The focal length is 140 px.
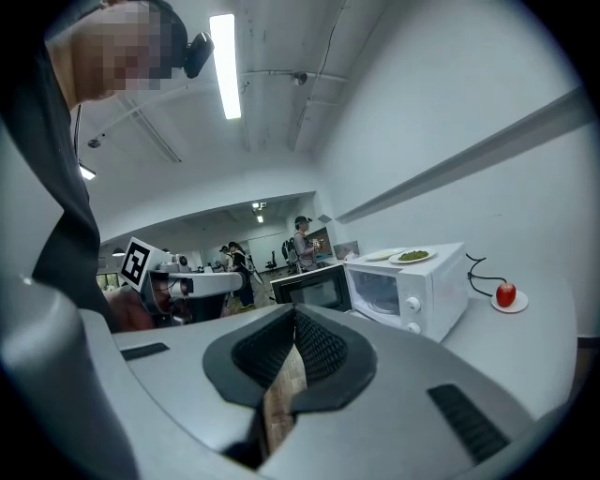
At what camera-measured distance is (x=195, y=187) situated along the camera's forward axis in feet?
7.719

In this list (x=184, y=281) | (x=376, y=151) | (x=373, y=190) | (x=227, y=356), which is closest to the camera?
(x=227, y=356)

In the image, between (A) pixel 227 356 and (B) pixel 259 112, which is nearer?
(A) pixel 227 356

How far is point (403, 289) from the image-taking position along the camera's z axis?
1.014 feet

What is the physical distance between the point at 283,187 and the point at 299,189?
32.9 centimetres

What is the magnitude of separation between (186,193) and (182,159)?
0.844 meters

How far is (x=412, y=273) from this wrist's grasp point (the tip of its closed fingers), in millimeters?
333

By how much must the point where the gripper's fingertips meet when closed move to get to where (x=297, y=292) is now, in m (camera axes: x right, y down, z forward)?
(0.004, 0.206, 0.537)

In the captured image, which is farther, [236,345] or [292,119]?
[292,119]

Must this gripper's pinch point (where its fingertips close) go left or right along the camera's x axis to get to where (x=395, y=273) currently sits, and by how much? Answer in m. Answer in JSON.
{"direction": "right", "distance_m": 0.293}

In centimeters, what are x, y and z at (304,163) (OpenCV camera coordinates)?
(13.0, -159.7, 286.7)

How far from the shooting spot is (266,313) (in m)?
0.093

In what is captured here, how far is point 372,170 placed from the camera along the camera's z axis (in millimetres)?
1522

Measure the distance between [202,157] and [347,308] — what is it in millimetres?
3514

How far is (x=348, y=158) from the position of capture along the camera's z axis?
188.4 cm

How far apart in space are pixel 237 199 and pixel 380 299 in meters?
2.677

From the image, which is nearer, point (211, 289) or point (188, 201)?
point (211, 289)

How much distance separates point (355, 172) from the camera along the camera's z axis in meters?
1.834

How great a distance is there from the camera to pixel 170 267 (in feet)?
0.557

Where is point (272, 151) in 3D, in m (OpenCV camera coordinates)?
(-0.553, -1.839, 2.742)

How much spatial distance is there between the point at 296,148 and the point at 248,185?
1.320m

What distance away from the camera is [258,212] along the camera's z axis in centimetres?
492.3

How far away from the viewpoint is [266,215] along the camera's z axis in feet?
16.620

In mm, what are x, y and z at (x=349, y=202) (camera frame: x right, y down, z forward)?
(824, -570, 2183)

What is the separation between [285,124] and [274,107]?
472mm

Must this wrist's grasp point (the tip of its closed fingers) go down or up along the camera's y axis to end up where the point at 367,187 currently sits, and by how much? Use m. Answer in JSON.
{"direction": "up", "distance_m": 0.718}

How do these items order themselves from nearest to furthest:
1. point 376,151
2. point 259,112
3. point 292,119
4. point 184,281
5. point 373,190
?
point 184,281, point 376,151, point 373,190, point 259,112, point 292,119
